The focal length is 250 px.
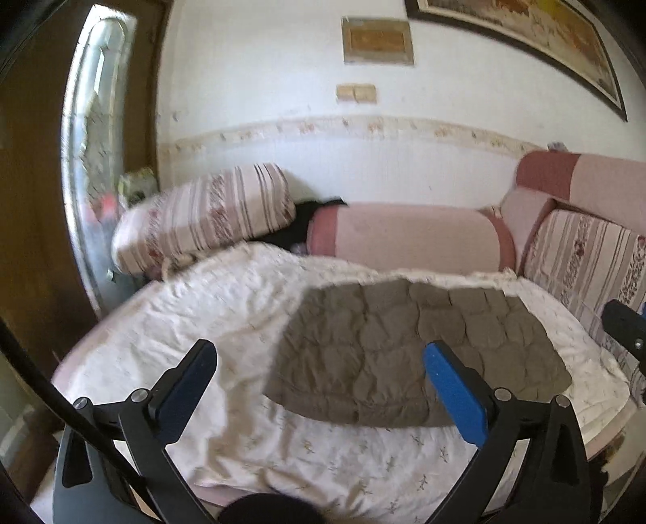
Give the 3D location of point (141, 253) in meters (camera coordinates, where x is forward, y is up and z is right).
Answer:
(0.774, 0.061, -0.696)

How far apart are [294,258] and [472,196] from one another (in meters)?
0.881

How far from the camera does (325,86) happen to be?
898 millimetres

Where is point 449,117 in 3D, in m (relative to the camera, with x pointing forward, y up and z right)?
(0.865, 0.695, 0.585)

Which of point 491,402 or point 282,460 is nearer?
point 491,402

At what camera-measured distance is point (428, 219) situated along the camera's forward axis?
85.5cm

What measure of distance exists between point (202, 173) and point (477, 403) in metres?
1.377

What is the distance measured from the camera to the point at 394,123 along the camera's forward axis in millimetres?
927

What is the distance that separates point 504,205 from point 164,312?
1427mm

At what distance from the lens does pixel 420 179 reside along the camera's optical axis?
100.6 centimetres

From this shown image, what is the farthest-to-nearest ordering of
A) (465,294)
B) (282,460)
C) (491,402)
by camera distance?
(465,294)
(282,460)
(491,402)

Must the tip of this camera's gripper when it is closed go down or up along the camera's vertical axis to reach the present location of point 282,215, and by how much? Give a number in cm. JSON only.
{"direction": "up", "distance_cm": 23.0}

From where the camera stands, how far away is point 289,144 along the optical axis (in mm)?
1026

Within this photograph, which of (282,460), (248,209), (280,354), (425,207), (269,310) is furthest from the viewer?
(425,207)

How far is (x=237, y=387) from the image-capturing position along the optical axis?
1.208 ft

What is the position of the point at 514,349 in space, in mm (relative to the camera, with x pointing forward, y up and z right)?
(325, -142, 341)

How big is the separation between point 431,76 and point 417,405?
1.246m

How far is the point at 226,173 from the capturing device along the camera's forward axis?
94.9cm

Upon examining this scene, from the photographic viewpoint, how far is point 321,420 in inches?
11.74

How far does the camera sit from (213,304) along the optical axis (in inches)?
25.00

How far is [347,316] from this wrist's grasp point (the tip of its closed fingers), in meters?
0.318

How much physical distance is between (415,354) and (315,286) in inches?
17.71

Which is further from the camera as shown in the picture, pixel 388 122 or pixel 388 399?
pixel 388 122

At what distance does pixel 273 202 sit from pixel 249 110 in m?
0.572

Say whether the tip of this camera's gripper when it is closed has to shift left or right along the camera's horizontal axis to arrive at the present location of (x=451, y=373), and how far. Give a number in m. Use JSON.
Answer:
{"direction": "right", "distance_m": 0.050}

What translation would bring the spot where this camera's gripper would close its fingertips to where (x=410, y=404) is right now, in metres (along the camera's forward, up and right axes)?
(0.147, -0.144, 0.117)

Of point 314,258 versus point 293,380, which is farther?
point 314,258
